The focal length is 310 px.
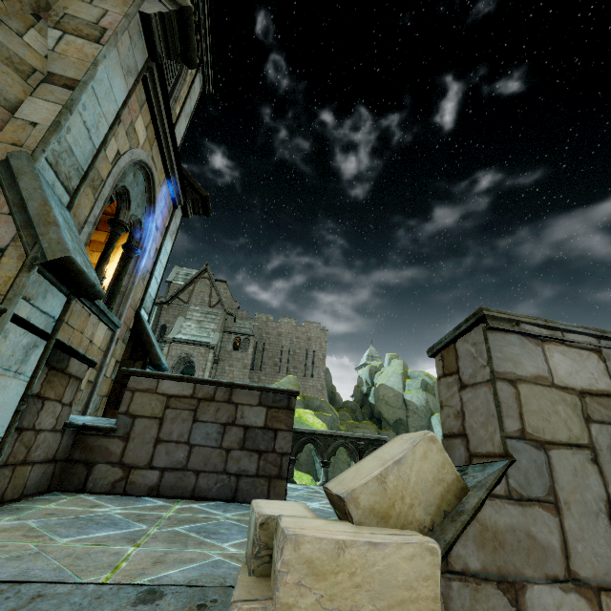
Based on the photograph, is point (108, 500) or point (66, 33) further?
point (66, 33)

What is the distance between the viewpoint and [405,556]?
131 centimetres

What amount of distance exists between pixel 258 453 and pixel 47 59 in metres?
5.93

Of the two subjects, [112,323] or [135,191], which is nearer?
[112,323]

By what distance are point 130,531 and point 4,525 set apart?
3.12 ft

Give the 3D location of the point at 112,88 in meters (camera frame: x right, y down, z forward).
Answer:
(-2.78, -3.12, 4.39)

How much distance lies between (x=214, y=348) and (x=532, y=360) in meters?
30.6

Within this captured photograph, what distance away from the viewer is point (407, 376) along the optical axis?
4050 centimetres

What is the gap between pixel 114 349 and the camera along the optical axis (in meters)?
6.04

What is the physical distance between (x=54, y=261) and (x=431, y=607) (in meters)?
3.61

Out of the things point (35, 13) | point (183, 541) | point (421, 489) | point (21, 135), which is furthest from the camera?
point (35, 13)

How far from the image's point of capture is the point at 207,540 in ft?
8.39

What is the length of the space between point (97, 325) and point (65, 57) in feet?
12.4

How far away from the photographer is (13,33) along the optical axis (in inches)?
141

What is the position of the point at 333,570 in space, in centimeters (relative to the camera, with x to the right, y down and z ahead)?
(12, 109, 126)

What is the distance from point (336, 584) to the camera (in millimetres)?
1244

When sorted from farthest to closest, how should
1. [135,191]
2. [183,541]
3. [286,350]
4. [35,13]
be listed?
1. [286,350]
2. [135,191]
3. [35,13]
4. [183,541]

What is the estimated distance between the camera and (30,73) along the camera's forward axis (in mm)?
3613

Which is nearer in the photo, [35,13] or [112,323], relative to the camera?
[35,13]

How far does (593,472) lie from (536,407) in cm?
43

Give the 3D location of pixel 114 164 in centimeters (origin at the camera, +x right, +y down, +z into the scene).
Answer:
(-305, -224, 487)

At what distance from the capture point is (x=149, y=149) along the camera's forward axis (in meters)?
6.08

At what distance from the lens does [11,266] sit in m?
2.79
